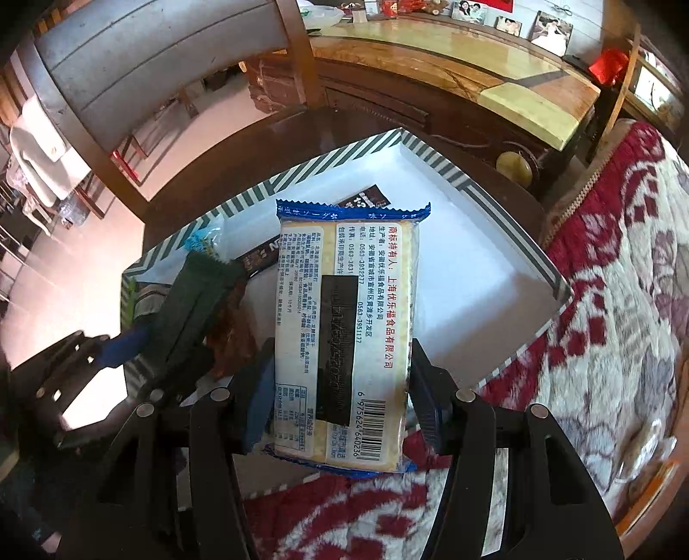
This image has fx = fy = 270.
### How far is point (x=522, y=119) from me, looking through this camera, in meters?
0.285 m

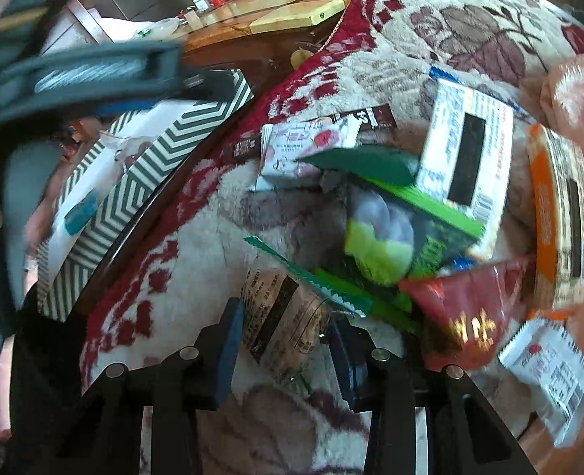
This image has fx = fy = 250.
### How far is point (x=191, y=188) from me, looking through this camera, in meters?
0.219 m

